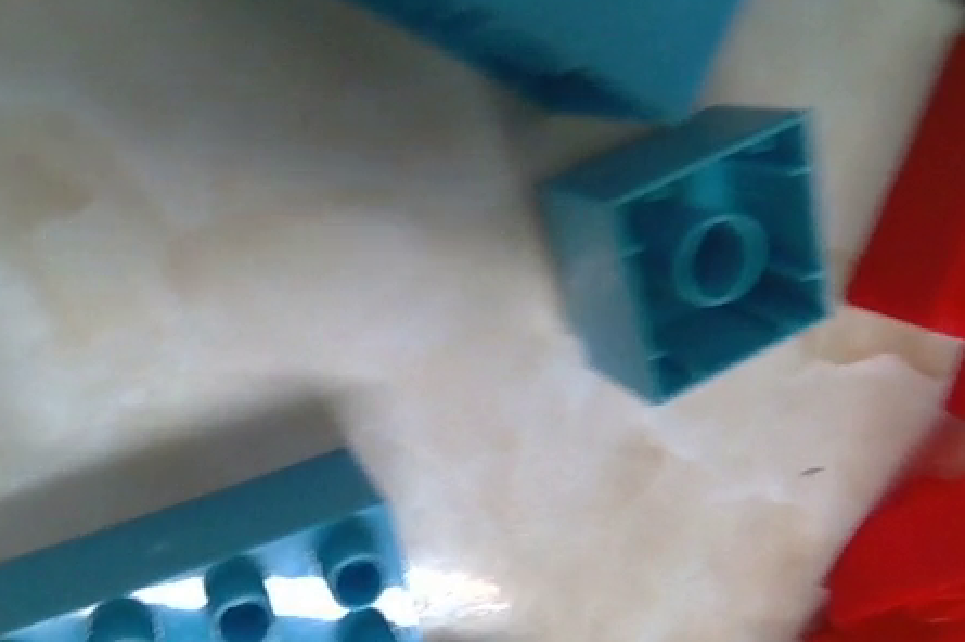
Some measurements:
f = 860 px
Is the light blue lego at 684,244 skinnier than 5.7 cm? Answer in JSON. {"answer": true}
Looking at this image, is the long blue lego at 183,634 placed to the right or the left of the light blue lego at 684,244? Answer in JSON. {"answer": "left"}
On screen, relative to the long blue lego at 183,634, is the light blue lego at 684,244 up or down? Answer in JSON. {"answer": "up"}
